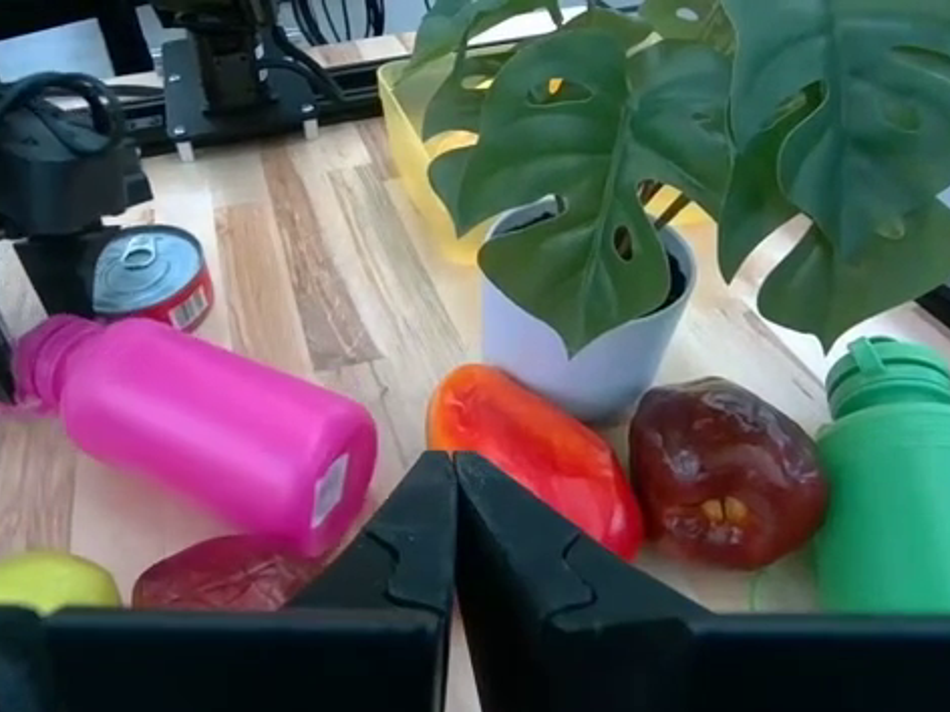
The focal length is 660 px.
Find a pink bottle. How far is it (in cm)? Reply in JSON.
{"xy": [190, 415], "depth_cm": 27.2}
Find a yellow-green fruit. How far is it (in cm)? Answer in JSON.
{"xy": [41, 580], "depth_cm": 22.5}
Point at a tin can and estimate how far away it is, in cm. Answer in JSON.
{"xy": [153, 284], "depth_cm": 38.5}
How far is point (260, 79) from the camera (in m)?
0.550
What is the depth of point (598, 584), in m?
0.062
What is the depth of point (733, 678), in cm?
3.5
